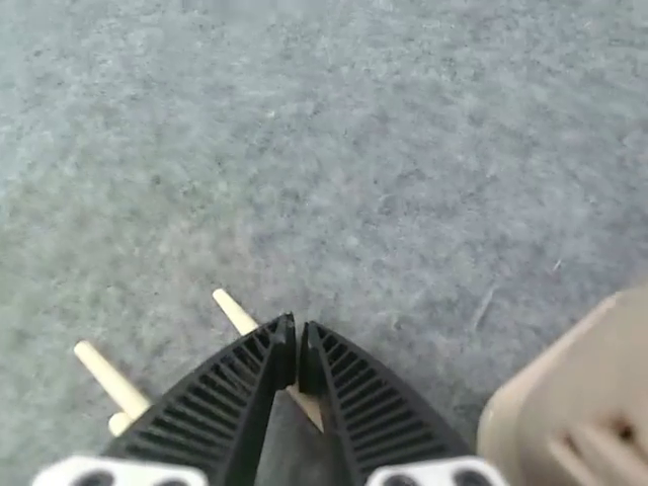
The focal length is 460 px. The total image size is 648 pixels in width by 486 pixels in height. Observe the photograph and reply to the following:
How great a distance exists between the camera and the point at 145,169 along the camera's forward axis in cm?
16.7

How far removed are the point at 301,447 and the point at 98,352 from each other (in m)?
0.068

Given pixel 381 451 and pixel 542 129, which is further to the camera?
pixel 542 129

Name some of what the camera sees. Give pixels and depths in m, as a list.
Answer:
- pale wooden chopsticks (236, 313): 0.138 m

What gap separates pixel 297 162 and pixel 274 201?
1.7 centimetres

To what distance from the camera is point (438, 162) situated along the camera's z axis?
0.152m

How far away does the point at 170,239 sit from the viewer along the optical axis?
15.3 cm

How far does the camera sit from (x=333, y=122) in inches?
6.49

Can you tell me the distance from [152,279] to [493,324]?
105 millimetres

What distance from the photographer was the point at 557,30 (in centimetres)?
17.0

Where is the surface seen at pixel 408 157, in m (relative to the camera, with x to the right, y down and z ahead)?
(0.025, -0.029, 0.155)

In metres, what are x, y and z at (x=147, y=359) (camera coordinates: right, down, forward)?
(-0.056, 0.034, 0.137)

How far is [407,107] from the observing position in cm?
16.3

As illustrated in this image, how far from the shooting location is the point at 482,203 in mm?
144

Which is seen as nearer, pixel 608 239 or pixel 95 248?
pixel 608 239

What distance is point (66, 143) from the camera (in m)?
0.179

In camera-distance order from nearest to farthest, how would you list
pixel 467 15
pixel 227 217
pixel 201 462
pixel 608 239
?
1. pixel 201 462
2. pixel 608 239
3. pixel 227 217
4. pixel 467 15

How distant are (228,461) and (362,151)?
0.358 ft
